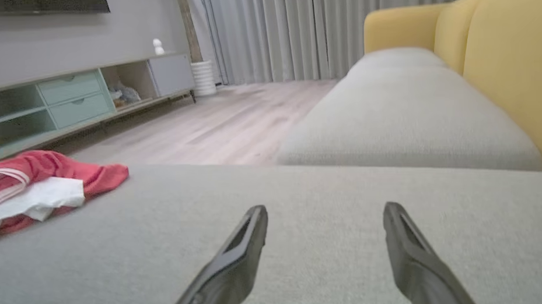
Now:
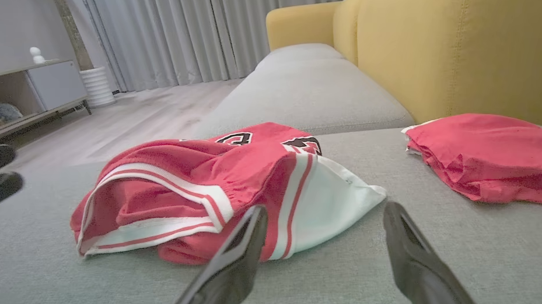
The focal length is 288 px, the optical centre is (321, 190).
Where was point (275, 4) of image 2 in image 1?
[375, 4]
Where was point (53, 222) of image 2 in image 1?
[134, 242]
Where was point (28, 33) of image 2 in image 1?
[153, 26]
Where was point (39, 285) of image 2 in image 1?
out of view
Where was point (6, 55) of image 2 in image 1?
[134, 45]
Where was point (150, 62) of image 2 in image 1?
[251, 58]
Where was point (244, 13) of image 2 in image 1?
[343, 13]
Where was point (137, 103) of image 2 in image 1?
[235, 96]
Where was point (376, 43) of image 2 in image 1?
[494, 53]
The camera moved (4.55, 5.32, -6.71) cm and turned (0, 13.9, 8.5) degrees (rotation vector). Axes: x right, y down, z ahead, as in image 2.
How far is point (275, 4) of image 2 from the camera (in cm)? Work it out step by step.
In image 1: (375, 4)
Lens distortion: small
Corrected for the turn = (375, 4) rotated by (0, -13.9, -8.5) degrees = (277, 4)
Parallax in x = 277 - 275 = 2 px, too small to triangulate
Estimated depth ≈ 329.9 cm
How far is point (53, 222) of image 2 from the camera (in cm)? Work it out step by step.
In image 1: (134, 242)
Lens distortion: too large to triangulate
Estimated depth ≈ 31.8 cm
